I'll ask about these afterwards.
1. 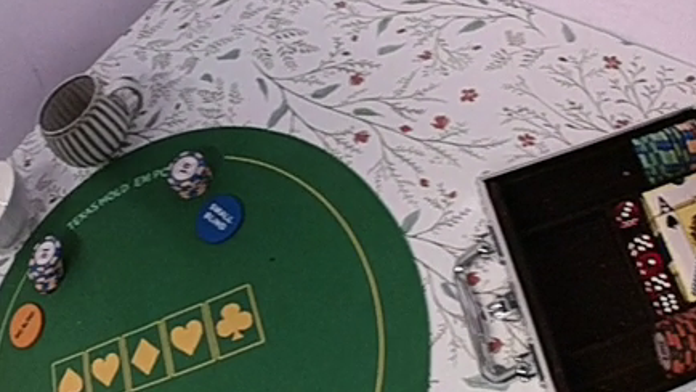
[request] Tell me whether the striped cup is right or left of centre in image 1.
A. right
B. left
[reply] B. left
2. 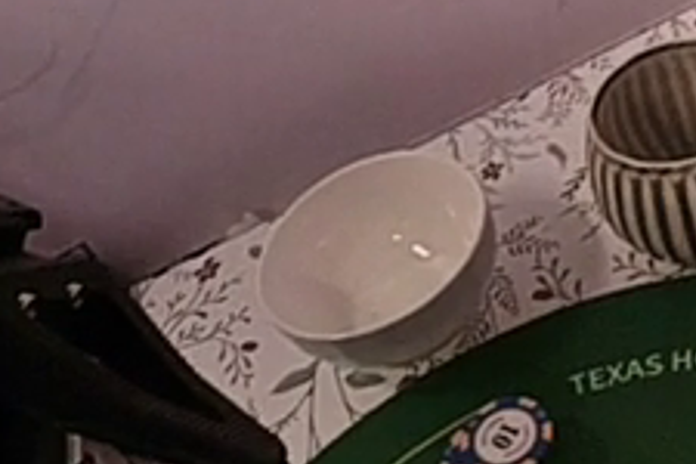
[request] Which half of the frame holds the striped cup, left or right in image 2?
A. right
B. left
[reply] A. right
